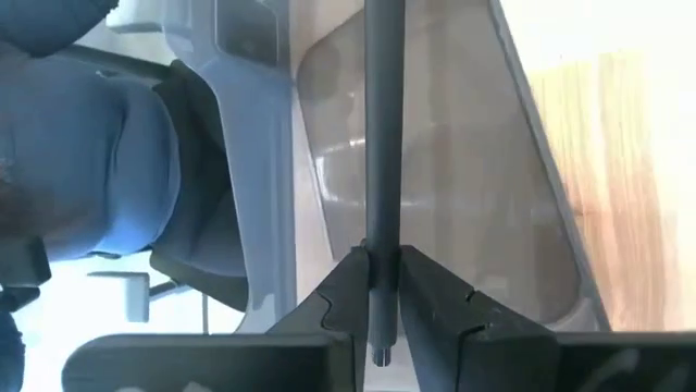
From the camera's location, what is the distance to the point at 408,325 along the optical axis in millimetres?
93

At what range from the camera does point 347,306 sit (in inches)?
2.66

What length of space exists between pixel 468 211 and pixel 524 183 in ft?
0.085

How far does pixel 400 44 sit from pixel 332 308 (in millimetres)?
62

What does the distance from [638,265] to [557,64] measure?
0.261ft

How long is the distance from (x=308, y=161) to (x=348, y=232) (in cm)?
5.2

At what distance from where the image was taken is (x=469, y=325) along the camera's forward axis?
6.1 centimetres

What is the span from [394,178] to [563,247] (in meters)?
0.085

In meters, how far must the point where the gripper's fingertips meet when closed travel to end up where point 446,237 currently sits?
0.063

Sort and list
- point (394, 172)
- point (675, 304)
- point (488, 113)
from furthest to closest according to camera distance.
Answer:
point (488, 113)
point (675, 304)
point (394, 172)

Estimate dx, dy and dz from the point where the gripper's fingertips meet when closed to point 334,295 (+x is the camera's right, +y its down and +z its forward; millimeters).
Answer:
(-14, 1, -37)

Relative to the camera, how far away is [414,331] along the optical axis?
0.087 meters

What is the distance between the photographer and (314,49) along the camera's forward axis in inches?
8.51

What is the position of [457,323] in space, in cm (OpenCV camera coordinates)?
(1.9, 2.2, 6.2)

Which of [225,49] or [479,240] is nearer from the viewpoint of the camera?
[479,240]

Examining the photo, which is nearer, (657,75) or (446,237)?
(657,75)

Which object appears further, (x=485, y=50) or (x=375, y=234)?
(x=485, y=50)

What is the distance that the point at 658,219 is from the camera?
0.119 m

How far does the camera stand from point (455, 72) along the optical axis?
16.2 cm

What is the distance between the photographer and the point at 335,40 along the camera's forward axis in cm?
20.6

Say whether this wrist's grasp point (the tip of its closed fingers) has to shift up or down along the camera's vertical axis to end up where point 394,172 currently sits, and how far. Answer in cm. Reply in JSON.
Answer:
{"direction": "up", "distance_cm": 2.5}

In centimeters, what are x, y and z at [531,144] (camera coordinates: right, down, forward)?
(7.4, -2.2, 14.3)

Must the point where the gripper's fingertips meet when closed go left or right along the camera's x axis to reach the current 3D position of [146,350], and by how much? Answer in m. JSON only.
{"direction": "left", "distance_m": 0.031}

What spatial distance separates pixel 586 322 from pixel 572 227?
35 mm

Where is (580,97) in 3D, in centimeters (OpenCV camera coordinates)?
(8.8, -3.8, 13.3)

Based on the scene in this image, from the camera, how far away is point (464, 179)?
0.519 feet

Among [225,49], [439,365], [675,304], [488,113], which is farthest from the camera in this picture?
[225,49]
